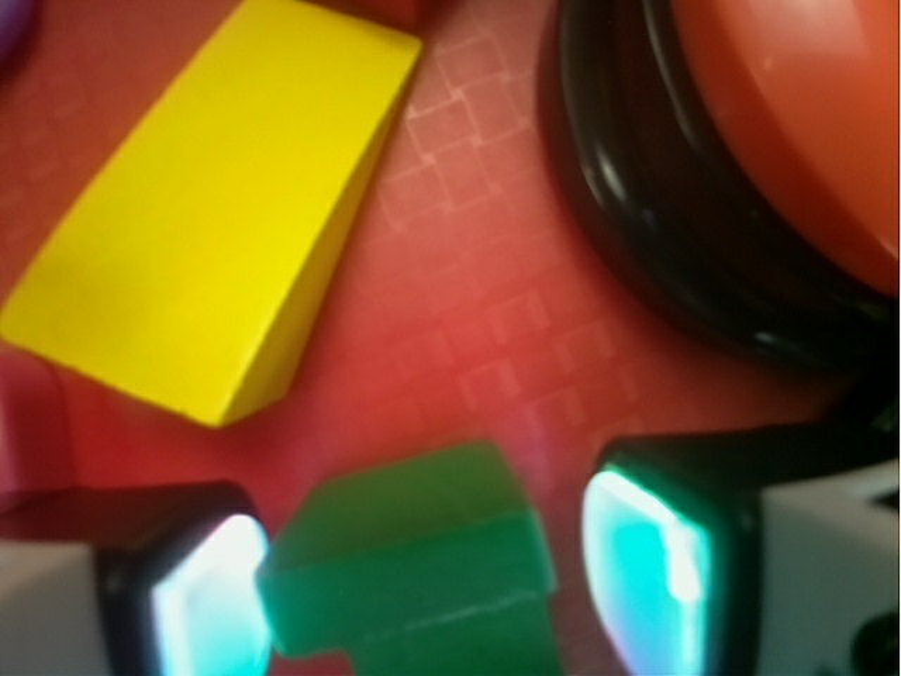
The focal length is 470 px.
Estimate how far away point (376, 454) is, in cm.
7.3
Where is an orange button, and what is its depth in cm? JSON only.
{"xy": [789, 127], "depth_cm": 4.1}
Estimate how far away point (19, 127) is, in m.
0.072
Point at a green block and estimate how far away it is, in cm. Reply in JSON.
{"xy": [416, 571], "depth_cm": 4.6}
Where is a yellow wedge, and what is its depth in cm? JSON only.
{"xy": [211, 211], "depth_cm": 5.6}
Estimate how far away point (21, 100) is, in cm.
7.2
